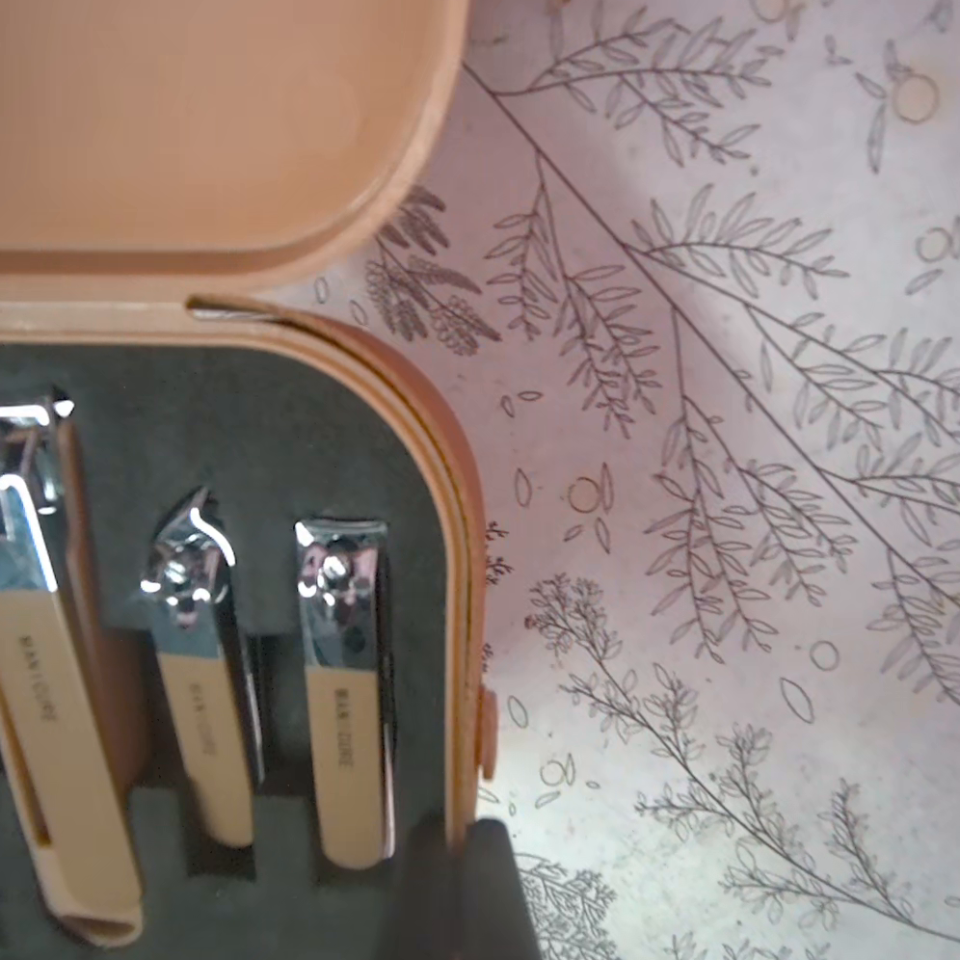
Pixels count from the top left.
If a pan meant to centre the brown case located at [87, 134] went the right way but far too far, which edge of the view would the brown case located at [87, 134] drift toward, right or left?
Right.
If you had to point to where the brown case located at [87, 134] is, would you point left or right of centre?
Left.
